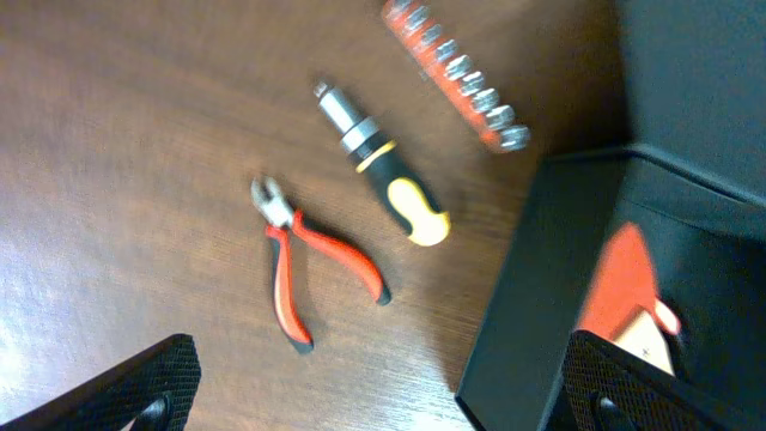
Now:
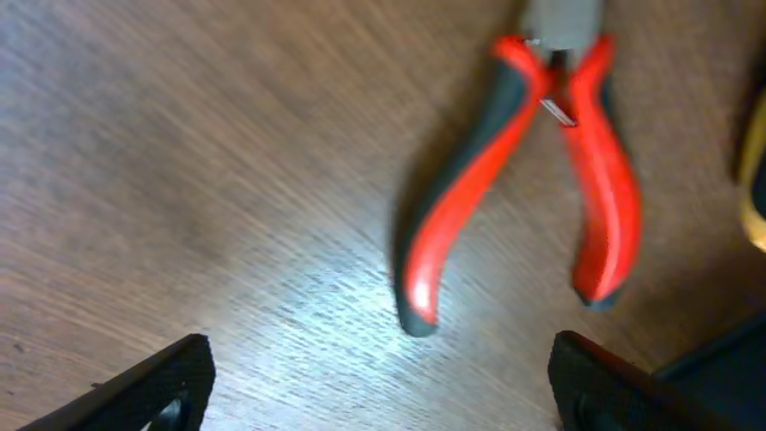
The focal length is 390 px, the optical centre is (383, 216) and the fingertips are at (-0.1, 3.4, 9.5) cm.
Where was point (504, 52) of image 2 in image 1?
[267, 233]
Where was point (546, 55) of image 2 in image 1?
[280, 226]
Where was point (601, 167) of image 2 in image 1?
[333, 250]
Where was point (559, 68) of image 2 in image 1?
[287, 228]
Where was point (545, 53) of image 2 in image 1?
[279, 226]
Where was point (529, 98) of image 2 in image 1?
[281, 242]
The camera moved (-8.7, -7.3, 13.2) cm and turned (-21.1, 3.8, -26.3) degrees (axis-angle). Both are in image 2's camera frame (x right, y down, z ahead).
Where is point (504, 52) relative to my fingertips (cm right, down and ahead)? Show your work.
In image 1: (267, 233)
Lens distortion: small
With the camera's turn undone = (267, 233) rotated by (21.1, -3.8, 26.3) degrees = (268, 21)
Parallax in x = 268 - 504 = -236 px
Pixels from centre = 268 - 383 = -115 px
Depth = (focal length * move right - pixels from centre * move ahead) / parallax = (390 * (-8.7) - (-115) * 13.2) / (-236) = (-3393 - (-1518)) / (-236) = -1875 / (-236) = 7.9 cm
Right of the camera = (x - centre x) * depth / focal length = (504 - 383) * 7.9 / 390 = 2.5 cm
Down from the camera = (y - centre y) * depth / focal length = (52 - 216) * 7.9 / 390 = -3.3 cm
From the fingertips = (right, down, depth) - fingertips = (2.5, -3.3, 7.9) - (-0.1, 3.4, 9.5) = (2.6, -6.7, -1.6) cm
Between the fingers? no
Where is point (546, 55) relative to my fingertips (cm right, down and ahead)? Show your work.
In image 1: (280, 226)
Lens distortion: small
With the camera's turn undone = (280, 226) rotated by (21.1, -3.8, 26.3) degrees = (284, 21)
Parallax in x = 284 - 546 = -262 px
Pixels from centre = 284 - 383 = -99 px
Depth = (focal length * move right - pixels from centre * move ahead) / parallax = (390 * (-8.7) - (-99) * 13.2) / (-262) = (-3393 - (-1306.8)) / (-262) = -2086.2 / (-262) = 8.0 cm
Right of the camera = (x - centre x) * depth / focal length = (546 - 383) * 8.0 / 390 = 3.3 cm
Down from the camera = (y - centre y) * depth / focal length = (55 - 216) * 8.0 / 390 = -3.3 cm
From the fingertips = (right, down, depth) - fingertips = (3.3, -3.3, 8.0) - (-0.1, 3.4, 9.5) = (3.4, -6.7, -1.5) cm
Between the fingers? no
